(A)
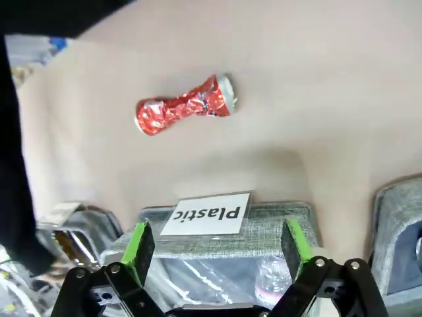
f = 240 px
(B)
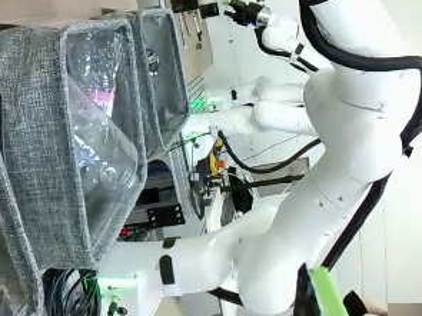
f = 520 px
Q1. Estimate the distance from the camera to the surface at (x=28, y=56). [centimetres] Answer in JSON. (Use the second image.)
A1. {"estimate_cm": 39.1}

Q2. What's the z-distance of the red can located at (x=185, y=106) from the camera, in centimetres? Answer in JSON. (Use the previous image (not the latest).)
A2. {"estimate_cm": 26.6}

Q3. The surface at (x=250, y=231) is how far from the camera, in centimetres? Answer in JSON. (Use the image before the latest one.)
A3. {"estimate_cm": 25.1}

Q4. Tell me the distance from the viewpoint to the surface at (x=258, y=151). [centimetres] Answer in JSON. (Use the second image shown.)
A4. {"estimate_cm": 302.5}

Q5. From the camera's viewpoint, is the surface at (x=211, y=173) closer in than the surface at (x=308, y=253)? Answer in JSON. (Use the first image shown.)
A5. {"estimate": false}

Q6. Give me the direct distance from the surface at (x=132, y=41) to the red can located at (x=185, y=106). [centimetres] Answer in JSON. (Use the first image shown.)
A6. {"estimate_cm": 16.6}

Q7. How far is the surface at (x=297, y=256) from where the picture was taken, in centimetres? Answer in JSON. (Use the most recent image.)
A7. {"estimate_cm": 87.5}

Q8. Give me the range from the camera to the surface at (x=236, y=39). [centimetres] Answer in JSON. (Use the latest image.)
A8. {"estimate_cm": 342.2}

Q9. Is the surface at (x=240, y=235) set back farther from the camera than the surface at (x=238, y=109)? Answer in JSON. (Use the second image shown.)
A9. {"estimate": false}

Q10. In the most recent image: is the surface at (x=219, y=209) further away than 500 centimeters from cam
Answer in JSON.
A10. {"estimate": false}

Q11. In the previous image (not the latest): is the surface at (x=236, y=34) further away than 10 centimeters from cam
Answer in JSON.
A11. {"estimate": true}

